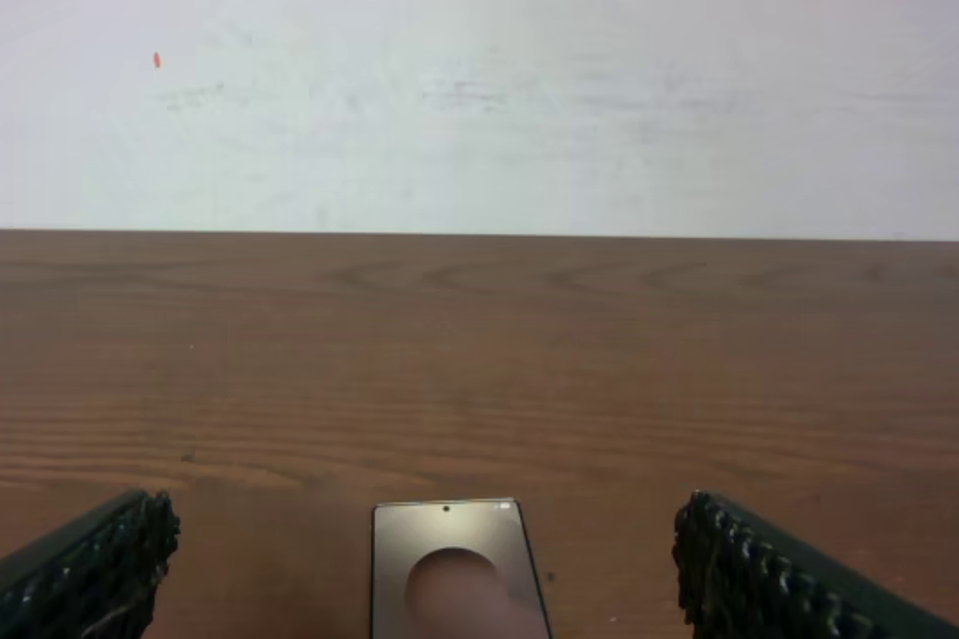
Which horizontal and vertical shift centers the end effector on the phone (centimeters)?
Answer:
right: 1.4; down: 15.7
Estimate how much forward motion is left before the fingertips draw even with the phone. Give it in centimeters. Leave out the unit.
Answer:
11.4
